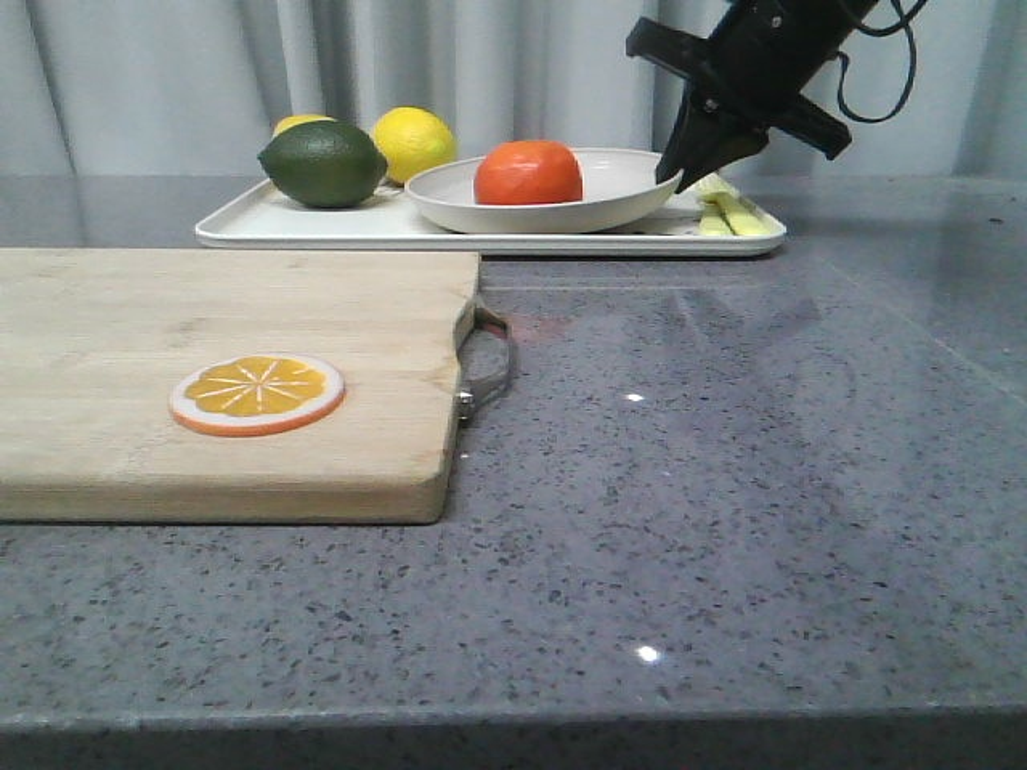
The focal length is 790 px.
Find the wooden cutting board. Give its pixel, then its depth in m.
(211, 421), 0.248 m
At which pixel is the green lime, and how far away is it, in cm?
(308, 166), 57.2 cm
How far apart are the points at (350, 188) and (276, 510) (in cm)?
40.1
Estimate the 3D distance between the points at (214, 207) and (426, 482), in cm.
62.8
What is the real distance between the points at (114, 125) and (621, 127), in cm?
47.9
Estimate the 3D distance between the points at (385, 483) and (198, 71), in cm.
62.3
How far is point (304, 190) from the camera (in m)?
0.579
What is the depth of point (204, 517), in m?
0.231
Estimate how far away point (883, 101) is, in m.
0.774
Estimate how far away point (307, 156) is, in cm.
57.1
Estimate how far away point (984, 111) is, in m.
0.817
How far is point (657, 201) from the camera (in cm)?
49.9
